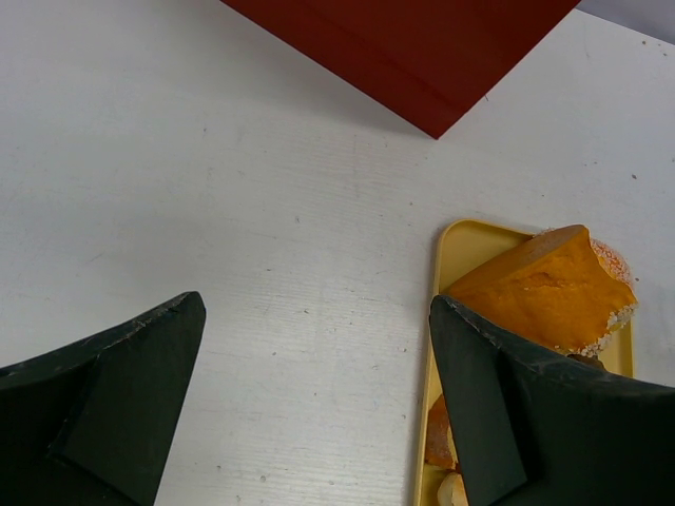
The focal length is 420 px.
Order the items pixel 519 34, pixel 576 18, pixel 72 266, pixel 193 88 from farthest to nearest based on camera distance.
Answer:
pixel 576 18 → pixel 193 88 → pixel 72 266 → pixel 519 34

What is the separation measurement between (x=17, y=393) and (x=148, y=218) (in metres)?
0.297

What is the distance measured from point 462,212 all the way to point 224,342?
257 mm

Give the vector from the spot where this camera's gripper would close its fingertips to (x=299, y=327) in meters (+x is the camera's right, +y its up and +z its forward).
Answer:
(-0.020, -0.042, 0.197)

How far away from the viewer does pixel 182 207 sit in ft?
1.132

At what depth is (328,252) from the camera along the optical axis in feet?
1.206

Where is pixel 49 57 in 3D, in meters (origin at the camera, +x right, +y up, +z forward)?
(-0.237, 0.168, 0.345)

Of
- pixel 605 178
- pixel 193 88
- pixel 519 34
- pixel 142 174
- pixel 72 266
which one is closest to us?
pixel 519 34

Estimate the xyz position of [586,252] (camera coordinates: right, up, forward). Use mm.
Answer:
(192, 3, 305)

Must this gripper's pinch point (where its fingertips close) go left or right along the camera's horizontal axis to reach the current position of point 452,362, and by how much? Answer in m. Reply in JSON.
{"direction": "right", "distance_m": 0.042}

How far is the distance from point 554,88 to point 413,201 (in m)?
0.247

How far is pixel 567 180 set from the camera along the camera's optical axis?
45.4 centimetres

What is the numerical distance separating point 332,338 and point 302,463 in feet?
0.328

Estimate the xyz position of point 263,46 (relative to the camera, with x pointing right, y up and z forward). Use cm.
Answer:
(-6.4, 20.3, 39.7)

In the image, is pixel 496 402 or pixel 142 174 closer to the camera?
pixel 496 402

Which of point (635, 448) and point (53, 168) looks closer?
point (635, 448)

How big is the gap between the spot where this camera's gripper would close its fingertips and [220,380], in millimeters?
207

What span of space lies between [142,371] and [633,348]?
49.0cm

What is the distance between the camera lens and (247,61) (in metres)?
0.389

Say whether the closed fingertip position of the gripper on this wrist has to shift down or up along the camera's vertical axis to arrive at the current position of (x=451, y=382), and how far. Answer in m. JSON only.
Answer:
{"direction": "down", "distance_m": 0.021}

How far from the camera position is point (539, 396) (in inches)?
2.87

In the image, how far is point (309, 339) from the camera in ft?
1.137

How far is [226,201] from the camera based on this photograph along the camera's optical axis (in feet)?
1.165

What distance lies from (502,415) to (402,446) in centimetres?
28.8

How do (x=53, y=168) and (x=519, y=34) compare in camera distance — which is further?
(x=53, y=168)

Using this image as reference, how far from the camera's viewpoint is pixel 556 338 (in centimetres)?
28.9

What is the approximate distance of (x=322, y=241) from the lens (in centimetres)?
36.8
